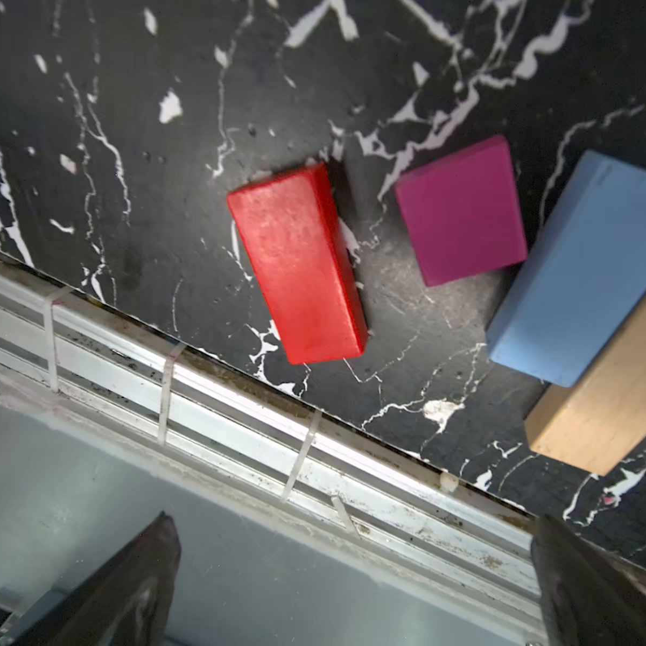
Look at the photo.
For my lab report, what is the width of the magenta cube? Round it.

0.03 metres

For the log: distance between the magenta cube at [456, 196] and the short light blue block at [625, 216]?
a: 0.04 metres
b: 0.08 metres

a

